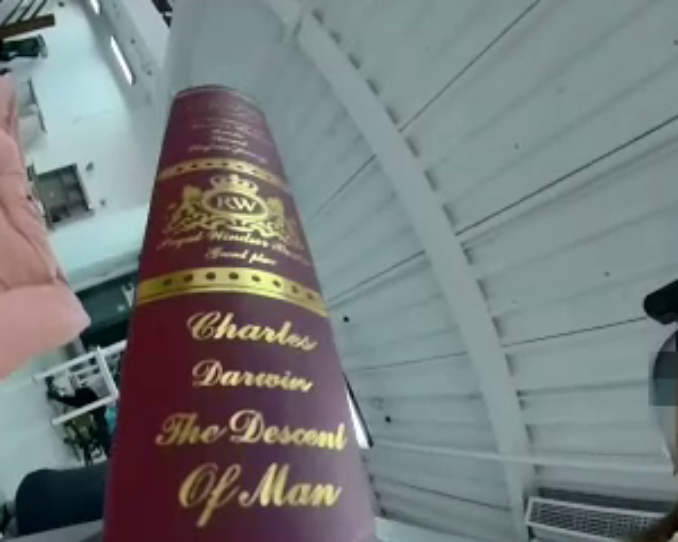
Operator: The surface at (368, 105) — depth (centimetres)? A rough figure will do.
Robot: 235 centimetres
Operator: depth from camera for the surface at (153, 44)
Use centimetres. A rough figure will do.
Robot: 410 centimetres
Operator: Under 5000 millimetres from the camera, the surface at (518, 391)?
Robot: Yes
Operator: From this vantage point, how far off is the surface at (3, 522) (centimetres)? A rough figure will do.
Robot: 78 centimetres
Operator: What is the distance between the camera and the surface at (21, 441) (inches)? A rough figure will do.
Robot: 58 inches
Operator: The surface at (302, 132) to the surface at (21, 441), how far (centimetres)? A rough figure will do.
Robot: 338 centimetres
